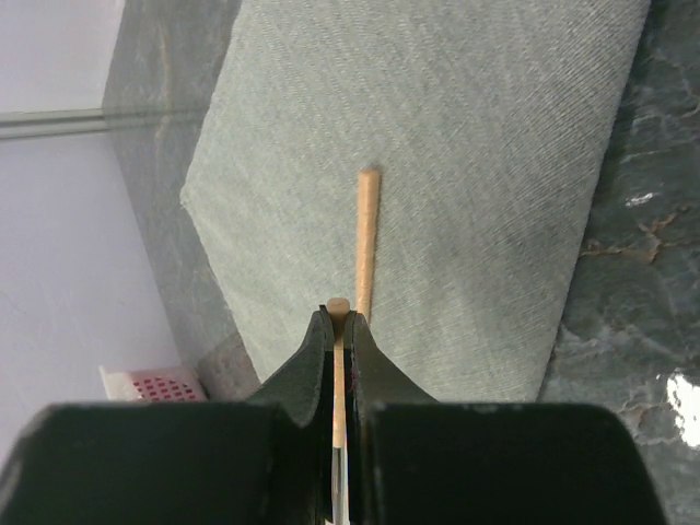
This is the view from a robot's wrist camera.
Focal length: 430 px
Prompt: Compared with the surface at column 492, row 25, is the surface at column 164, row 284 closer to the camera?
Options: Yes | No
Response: No

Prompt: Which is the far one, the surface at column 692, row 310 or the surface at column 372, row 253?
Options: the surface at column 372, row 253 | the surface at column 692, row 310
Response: the surface at column 372, row 253

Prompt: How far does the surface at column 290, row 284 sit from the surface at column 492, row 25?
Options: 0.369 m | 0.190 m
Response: 0.190 m

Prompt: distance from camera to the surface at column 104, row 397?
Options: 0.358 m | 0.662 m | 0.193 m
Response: 0.662 m

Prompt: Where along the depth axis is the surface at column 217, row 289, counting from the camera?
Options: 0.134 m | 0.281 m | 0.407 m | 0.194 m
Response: 0.407 m

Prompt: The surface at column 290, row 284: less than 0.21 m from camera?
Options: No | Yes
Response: No

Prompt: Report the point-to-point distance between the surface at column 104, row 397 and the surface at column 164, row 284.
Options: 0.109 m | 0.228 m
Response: 0.228 m

